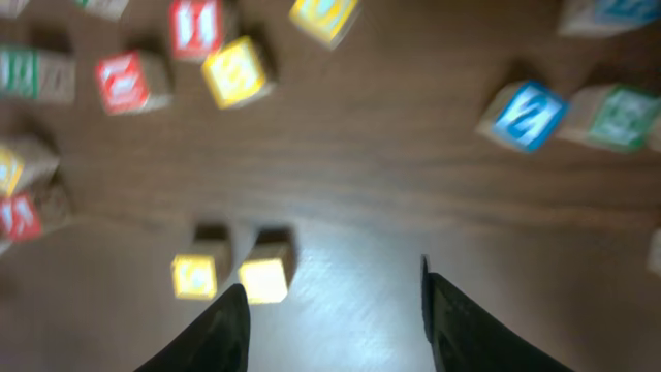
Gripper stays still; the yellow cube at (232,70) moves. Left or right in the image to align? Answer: right
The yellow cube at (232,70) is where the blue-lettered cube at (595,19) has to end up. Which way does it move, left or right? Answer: left
